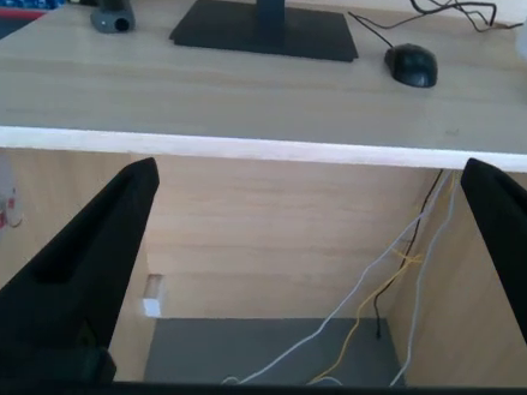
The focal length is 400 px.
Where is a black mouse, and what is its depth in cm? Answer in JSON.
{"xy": [411, 60], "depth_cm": 43.9}
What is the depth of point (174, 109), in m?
0.350
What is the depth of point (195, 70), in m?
0.415
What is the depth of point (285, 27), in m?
0.532
